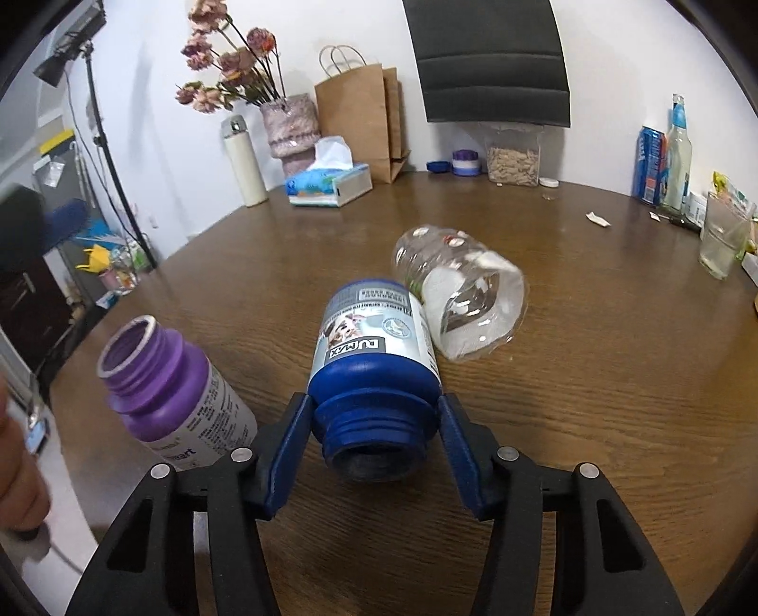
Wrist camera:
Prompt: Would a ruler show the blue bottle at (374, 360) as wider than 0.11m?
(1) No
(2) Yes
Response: 1

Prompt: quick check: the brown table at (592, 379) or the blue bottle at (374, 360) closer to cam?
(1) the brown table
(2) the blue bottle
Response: 2

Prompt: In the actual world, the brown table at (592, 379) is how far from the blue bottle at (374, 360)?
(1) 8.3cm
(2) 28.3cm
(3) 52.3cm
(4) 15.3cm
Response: 4

